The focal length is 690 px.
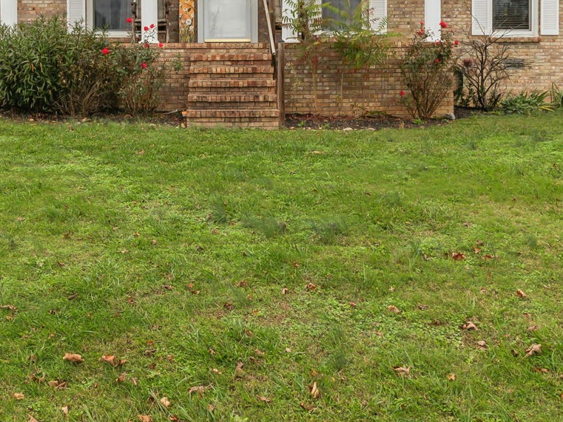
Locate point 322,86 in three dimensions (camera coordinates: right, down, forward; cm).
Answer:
(67, -205, 1106)

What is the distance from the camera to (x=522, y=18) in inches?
529

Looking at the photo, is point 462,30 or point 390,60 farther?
point 462,30

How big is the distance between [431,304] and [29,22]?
34.0 ft

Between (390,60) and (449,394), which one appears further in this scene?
(390,60)

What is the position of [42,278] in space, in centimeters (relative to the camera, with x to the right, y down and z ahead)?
(-139, 38, 401)

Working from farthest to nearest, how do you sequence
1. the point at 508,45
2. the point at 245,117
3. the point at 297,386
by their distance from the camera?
the point at 508,45 > the point at 245,117 > the point at 297,386

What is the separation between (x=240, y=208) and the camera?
213 inches

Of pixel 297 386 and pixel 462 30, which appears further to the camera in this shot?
pixel 462 30

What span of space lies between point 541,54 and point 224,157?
28.6 ft

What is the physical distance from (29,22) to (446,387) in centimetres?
1106

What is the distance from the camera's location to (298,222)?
516 cm

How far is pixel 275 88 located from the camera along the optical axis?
411 inches

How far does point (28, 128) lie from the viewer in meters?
8.41

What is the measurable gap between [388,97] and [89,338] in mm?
8547

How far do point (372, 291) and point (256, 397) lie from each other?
4.16 ft

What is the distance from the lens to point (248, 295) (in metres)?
3.99

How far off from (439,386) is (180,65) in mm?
8393

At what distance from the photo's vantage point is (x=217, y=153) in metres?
7.38

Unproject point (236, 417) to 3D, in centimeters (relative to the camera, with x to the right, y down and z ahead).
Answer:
(-19, 81, 294)

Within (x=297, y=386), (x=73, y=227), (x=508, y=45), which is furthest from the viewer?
(x=508, y=45)

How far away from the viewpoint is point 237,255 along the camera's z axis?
451cm

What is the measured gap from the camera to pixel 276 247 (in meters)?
4.61
